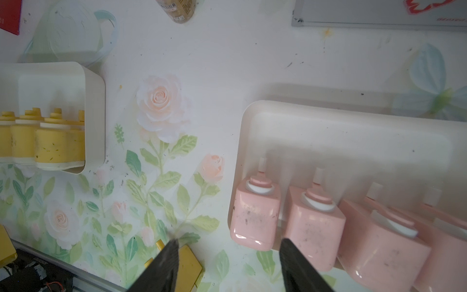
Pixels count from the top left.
side-to-side offset of the yellow-filled box at pixel 94,114 from fingertips
Give it in centimetres. No need to be exact. Write numbers in words.
Answer:
twenty-five centimetres left
How far is the pink-filled box at pixel 328,121 laterally from where the fingertips are? Give it in centimetres. No need to be exact. Write numbers in words.
Answer:
fourteen centimetres right
tcp to the pink-filled box at pixel 328,121 along the approach axis, how far
Give it in centimetres. No need to be exact. Write numbers in words.
Answer:
sixteen centimetres
Self-check: in my camera frame, up or down to aim at the yellow-filled box at pixel 94,114?
Answer:
up
